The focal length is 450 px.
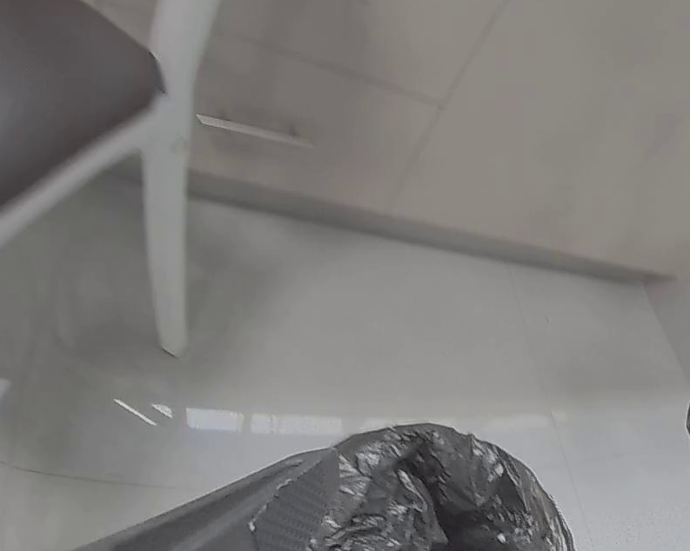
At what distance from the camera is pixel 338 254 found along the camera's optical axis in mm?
823

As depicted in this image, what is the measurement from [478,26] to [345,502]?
20.20 inches

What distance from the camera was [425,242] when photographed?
89.9cm

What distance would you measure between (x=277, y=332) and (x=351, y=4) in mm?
456

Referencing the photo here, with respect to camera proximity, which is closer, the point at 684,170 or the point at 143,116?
the point at 143,116

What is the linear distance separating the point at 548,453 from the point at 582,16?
0.678 m

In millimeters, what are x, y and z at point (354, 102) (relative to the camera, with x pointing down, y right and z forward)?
(-224, 3, 584)

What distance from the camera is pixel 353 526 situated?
1.063 ft

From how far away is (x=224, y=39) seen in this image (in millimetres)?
517

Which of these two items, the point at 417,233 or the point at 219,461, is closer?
the point at 219,461

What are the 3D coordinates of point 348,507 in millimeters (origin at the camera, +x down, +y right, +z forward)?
(170, -7, 327)

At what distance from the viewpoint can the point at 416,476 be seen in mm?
360

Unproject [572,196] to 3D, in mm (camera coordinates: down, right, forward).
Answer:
(-138, 390, 709)

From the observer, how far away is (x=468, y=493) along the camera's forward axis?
368 millimetres

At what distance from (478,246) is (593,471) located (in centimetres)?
49.7

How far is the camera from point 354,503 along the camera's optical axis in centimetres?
32.9

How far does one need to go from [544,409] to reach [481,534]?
0.426 meters

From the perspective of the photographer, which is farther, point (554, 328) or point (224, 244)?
point (554, 328)

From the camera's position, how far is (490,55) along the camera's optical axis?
50.8 cm

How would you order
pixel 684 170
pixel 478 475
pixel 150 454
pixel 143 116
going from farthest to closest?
pixel 684 170 → pixel 150 454 → pixel 478 475 → pixel 143 116

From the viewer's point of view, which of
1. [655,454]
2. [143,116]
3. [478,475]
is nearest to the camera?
[143,116]

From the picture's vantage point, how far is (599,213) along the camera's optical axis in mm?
740

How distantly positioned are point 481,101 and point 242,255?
446mm
